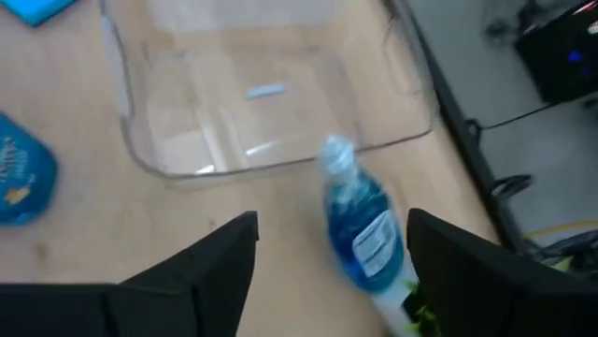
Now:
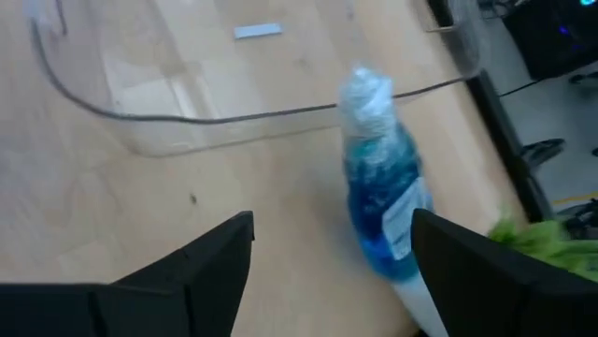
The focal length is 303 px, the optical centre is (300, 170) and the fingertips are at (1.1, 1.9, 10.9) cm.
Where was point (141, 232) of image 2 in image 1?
[171, 248]
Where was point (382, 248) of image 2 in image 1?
[356, 266]
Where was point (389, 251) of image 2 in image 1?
[361, 269]
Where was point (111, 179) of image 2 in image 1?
[151, 206]
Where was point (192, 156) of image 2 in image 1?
[212, 190]
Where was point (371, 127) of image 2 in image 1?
[340, 176]
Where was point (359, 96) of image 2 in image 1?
[329, 156]
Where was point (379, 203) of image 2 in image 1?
[351, 231]
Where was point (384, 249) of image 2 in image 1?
[358, 267]
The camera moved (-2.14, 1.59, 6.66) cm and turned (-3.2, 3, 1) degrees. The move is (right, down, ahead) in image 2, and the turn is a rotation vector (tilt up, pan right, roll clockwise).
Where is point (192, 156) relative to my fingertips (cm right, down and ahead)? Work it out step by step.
In image 1: (212, 190)
Lens distortion: small
With the camera's turn undone = (212, 190) rotated by (3.2, -3, -1) degrees = (195, 175)
Parallax in y = 175 - 156 = 19 px
Pixels from centre = 175 - 170 = 5 px
Depth = (focal length · move down - pixels from centre · move ahead) / parallax = (303 · 1.59 - 5 · 6.66) / 19 = (481.77 - 33.3) / 19 = 448.47 / 19 = 23.6 cm
Right of the camera = (x - centre x) · depth / focal length = (192 - 300) · 23.6 / 303 = -8.4 cm
Down from the camera = (y - centre y) · depth / focal length = (156 - 170) · 23.6 / 303 = -1.1 cm
Offset = (right, down, depth) - fingertips = (-8.4, -1.1, 23.6) - (1.1, 1.9, 10.9) = (-9.5, -3.0, 12.7) cm
Is that point where the fingertips would close? no
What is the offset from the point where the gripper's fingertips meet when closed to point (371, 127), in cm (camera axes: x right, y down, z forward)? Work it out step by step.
In image 1: (340, 176)
Lens distortion: small
With the camera's turn undone = (340, 176) rotated by (3.2, -3, -1) degrees = (324, 159)
Parallax in x = 324 - 371 = -47 px
Pixels from centre = 324 - 300 = 24 px
Depth = (focal length · move right - pixels from centre · move ahead) / parallax = (303 · (-2.14) - 24 · 6.66) / (-47) = (-648.42 - 159.84) / (-47) = -808.26 / (-47) = 17.2 cm
Right of the camera = (x - centre x) · depth / focal length = (371 - 300) · 17.2 / 303 = 4.0 cm
Down from the camera = (y - centre y) · depth / focal length = (127 - 170) · 17.2 / 303 = -2.4 cm
Offset = (right, down, depth) - fingertips = (4.0, -2.4, 17.2) - (1.1, 1.9, 10.9) = (2.9, -4.3, 6.3) cm
Is that point where the fingertips would close? no
